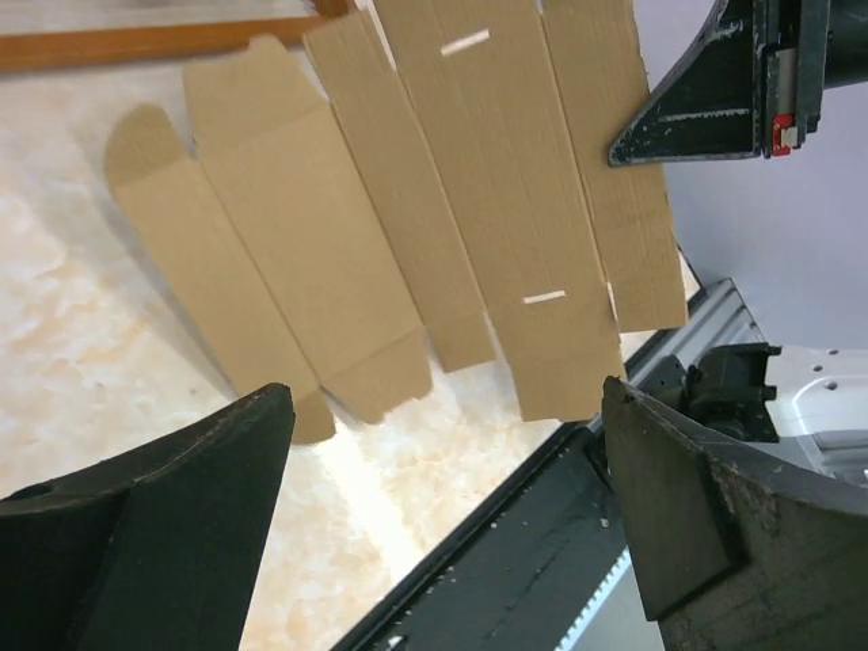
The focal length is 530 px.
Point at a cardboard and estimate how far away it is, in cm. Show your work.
Pixel: (372, 107)
Edges: (375, 206), (438, 179)
Size in pixels = √((438 - 375)² + (206 - 179)²) = 69 px
Actual size ≈ 4.6 cm
Depth = focal length × actual size / size in pixels = 530 × 4.6 / 69 = 35.3 cm
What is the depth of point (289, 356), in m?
0.362
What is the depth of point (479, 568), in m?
0.427
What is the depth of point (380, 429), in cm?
41.9
